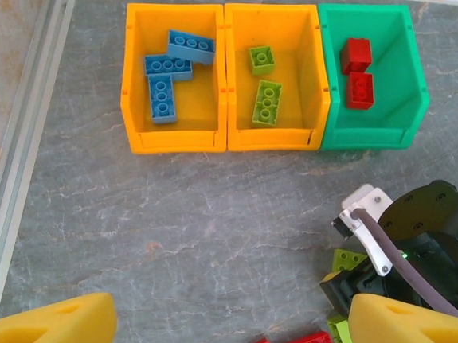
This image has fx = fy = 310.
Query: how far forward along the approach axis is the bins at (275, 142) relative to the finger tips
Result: I'd say 31.8 cm.
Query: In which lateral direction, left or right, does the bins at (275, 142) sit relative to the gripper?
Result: right
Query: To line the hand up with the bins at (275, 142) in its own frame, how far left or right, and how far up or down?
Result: Move 5.5 cm right and 4.6 cm down.
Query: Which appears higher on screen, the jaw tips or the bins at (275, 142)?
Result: The bins at (275, 142) is higher in the photo.
